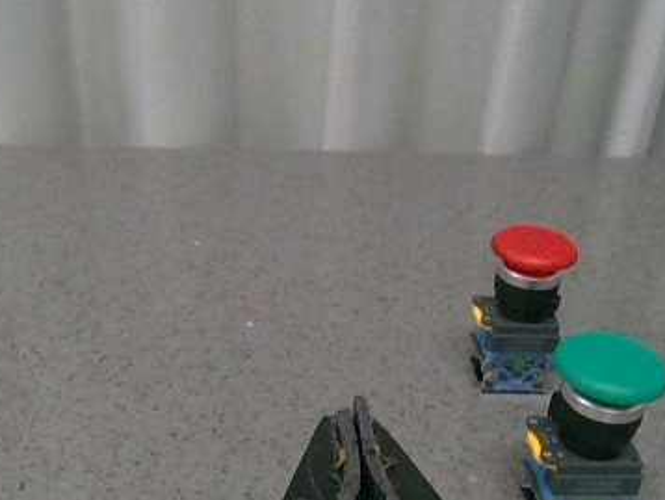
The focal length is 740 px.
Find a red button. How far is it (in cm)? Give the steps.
Position in the image: (532, 251)
Edge pixels: (493, 251), (576, 251)
Apparent span = 576 - 493 = 83 px
Actual span ~ 3.6 cm
Depth = focal length * actual span / apparent span = 740 * 3.6 / 83 = 32.1 cm
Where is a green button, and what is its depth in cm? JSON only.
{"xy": [610, 368], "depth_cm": 25.1}
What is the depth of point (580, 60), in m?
0.64
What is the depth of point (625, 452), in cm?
26.6
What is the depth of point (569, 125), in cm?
66.3
